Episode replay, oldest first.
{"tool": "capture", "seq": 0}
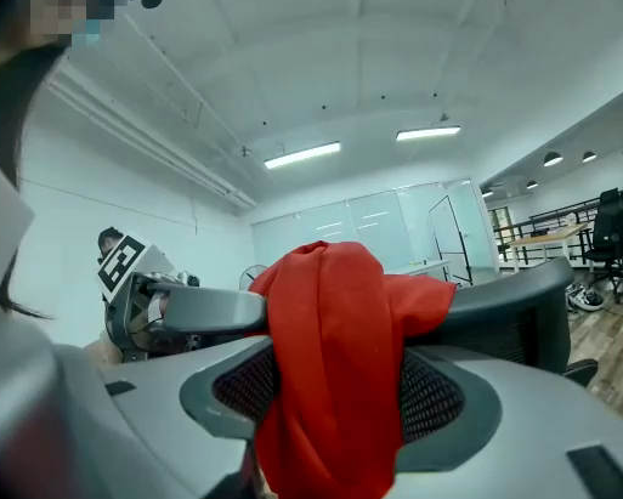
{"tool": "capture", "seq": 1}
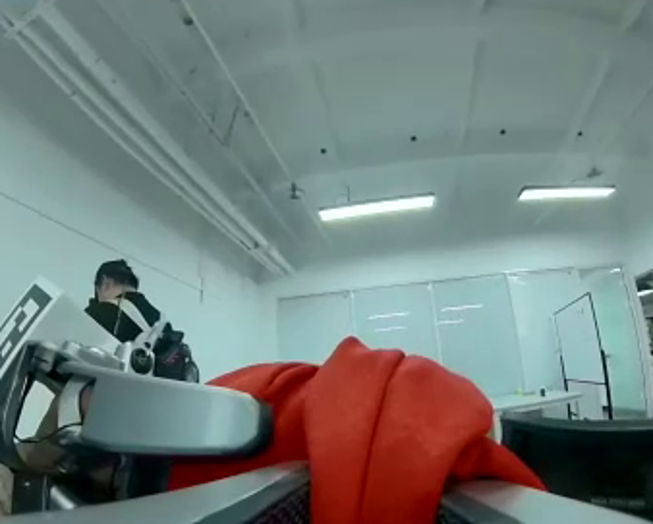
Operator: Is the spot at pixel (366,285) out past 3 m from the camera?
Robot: Yes.
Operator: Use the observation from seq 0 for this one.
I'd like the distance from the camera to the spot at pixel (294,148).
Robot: 3.47 m.
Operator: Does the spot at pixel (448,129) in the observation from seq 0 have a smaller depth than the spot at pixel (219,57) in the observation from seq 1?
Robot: No.
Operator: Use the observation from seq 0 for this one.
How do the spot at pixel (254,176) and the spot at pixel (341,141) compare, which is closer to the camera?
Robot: The spot at pixel (341,141).
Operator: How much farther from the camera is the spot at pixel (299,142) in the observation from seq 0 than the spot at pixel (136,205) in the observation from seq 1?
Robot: 0.85 m.
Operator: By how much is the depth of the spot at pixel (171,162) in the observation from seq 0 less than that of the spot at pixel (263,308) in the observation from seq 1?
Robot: 2.37 m.
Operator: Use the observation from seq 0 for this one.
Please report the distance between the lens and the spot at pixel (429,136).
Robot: 3.29 m.
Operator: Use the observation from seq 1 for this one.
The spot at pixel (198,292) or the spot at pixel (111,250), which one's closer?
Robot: The spot at pixel (111,250).
